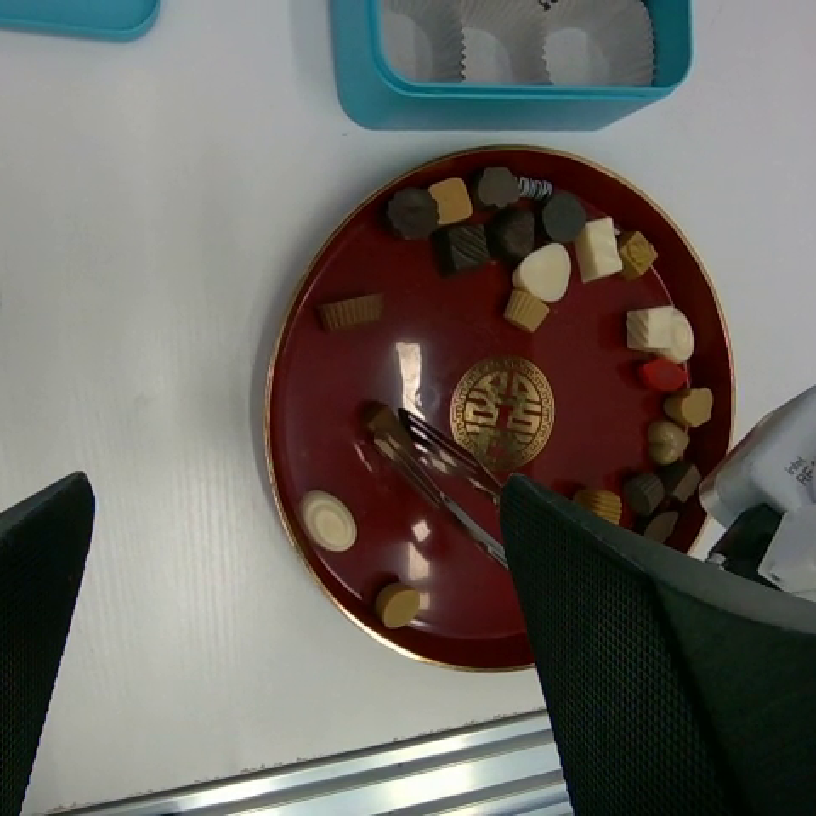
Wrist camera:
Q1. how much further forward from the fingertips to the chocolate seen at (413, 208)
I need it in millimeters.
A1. Looks like 231 millimeters.

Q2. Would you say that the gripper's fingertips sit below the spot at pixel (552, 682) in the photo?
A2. No.

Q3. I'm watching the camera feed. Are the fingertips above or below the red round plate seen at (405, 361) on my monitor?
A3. The fingertips appear below the red round plate seen at (405, 361) in the image.

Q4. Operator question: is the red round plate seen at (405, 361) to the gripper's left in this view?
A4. no

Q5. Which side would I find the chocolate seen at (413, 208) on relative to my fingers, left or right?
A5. Going by the photo, right.

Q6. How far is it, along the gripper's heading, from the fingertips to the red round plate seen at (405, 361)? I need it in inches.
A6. 7.2 inches forward.

